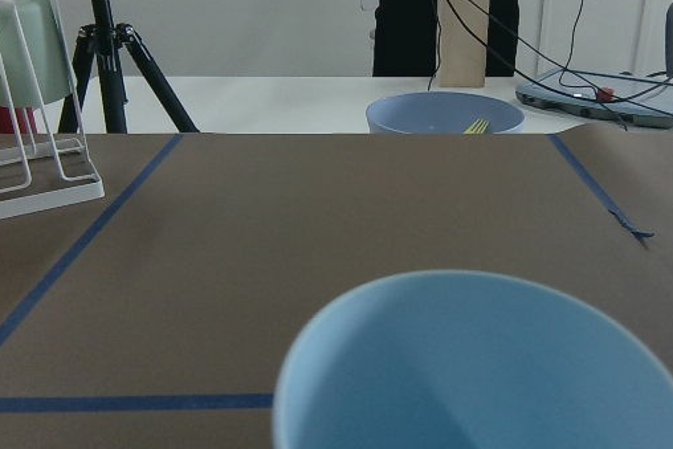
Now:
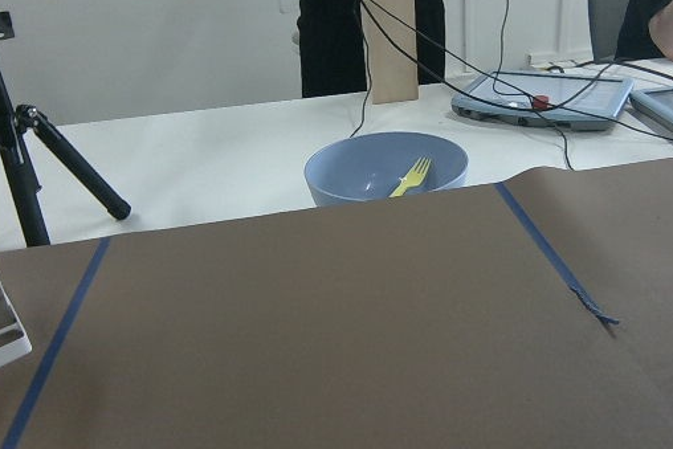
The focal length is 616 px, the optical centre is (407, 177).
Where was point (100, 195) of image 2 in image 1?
[177, 120]
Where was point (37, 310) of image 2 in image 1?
[114, 172]
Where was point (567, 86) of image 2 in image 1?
[635, 86]
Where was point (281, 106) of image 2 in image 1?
[352, 80]
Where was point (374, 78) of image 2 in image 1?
[442, 61]
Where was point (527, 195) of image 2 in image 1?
[578, 143]
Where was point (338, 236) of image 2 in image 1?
[391, 153]
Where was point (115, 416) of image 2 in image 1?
[171, 247]
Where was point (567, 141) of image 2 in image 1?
[628, 128]
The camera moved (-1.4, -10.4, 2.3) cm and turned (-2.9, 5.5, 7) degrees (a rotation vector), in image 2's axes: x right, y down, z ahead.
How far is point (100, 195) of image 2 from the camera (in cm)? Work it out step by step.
Match in image 1: (177, 120)
Lens distortion: small
Corrected for the turn = (177, 120) rotated by (2.9, -5.5, -7) degrees = (98, 119)
Parallax in y = 119 − 195 = -76 px
Pixels from centre = 119 − 177 = -58 px
Depth = (focal length × move down − pixels from centre × move ahead) ÷ parallax = (616 × (-10.4) − (-58) × 2.3) ÷ (-76) = (-6406.4 − (-133.4)) ÷ (-76) = -6273 ÷ (-76) = 82.5 cm
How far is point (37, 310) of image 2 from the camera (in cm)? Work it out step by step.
Match in image 1: (114, 172)
Lens distortion: small
Corrected for the turn = (114, 172) rotated by (2.9, -5.5, -7) degrees = (38, 181)
Parallax in y = 181 − 310 = -129 px
Pixels from centre = 181 − 177 = 4 px
Depth = (focal length × move down − pixels from centre × move ahead) ÷ parallax = (616 × (-10.4) − 4 × 2.3) ÷ (-129) = (-6406.4 − 9.2) ÷ (-129) = -6415.6 ÷ (-129) = 49.7 cm
